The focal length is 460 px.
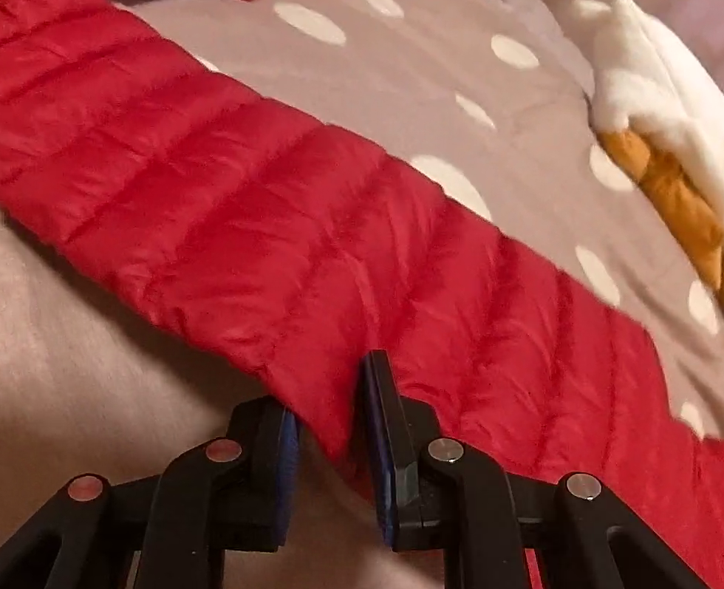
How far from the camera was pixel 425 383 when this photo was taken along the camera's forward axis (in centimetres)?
12.9

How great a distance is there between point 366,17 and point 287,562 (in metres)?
0.471

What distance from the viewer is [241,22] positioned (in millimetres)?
271

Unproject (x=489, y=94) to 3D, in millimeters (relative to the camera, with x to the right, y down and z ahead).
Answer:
(145, -217, 457)

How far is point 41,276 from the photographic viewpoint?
114mm

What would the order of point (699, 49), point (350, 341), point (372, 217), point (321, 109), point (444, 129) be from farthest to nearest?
point (699, 49)
point (444, 129)
point (321, 109)
point (372, 217)
point (350, 341)

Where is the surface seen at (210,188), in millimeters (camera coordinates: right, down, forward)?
(-44, -31, 126)

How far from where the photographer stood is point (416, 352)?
133mm

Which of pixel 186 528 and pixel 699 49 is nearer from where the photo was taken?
pixel 186 528

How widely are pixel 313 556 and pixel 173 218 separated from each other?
106 mm

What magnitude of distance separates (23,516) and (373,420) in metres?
0.090

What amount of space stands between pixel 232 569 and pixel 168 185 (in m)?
0.111

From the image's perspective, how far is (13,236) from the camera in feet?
0.370

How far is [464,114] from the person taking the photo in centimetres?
39.5

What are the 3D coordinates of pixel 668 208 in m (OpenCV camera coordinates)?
(0.370, -0.092, 0.451)

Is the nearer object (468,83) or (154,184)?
(154,184)

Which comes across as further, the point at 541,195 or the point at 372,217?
the point at 541,195

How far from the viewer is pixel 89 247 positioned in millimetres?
102

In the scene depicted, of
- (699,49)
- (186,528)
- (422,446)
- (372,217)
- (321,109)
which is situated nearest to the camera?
(186,528)

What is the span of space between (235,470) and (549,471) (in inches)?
4.38

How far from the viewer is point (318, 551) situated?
4.79 inches

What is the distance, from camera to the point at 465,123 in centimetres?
38.3
